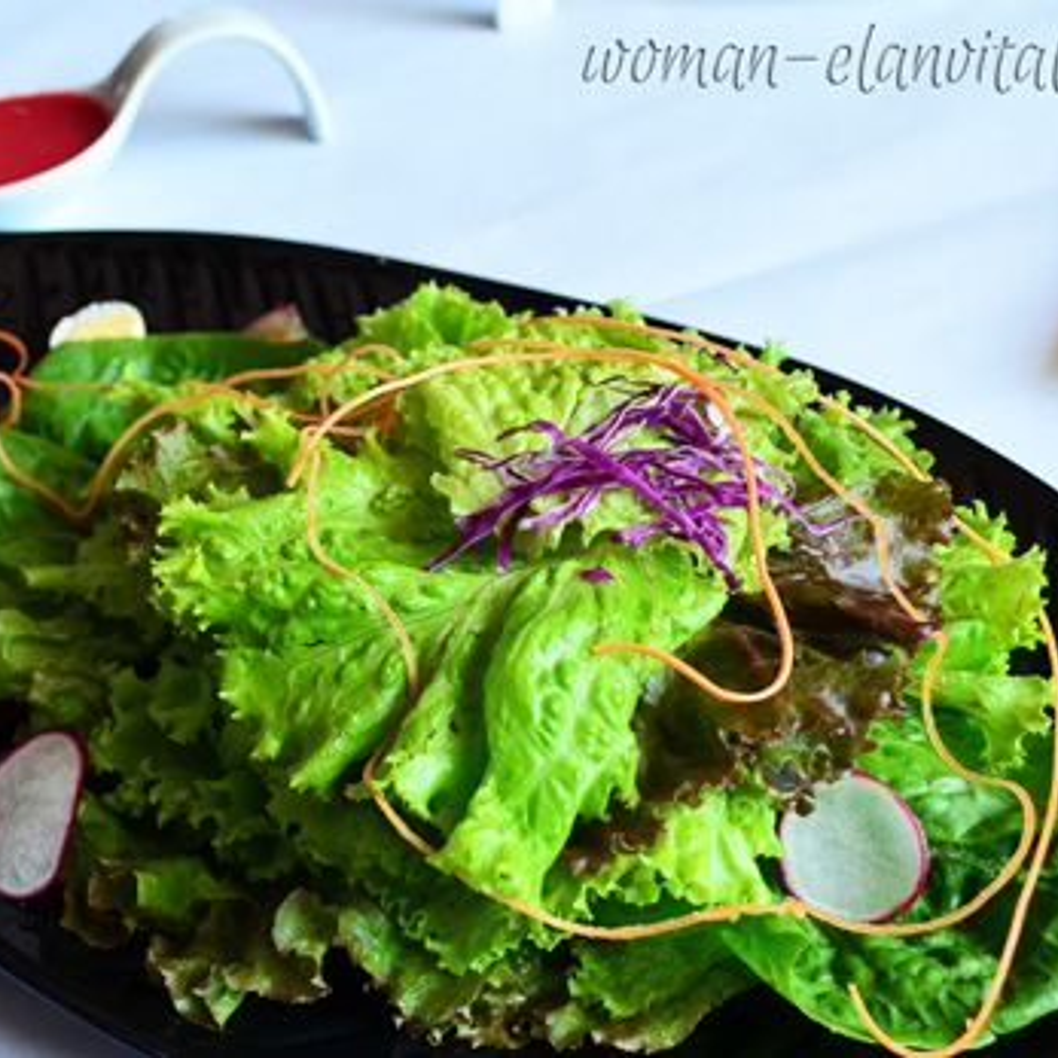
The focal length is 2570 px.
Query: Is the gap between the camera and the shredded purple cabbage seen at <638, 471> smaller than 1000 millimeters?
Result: Yep
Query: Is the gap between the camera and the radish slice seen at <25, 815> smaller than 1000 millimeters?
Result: Yep
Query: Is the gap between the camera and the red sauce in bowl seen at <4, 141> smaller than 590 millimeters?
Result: Nope
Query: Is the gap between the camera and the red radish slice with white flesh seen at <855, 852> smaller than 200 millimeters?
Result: Nope
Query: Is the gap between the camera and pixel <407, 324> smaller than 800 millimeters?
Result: Yep
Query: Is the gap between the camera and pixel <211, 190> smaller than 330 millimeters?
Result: Nope
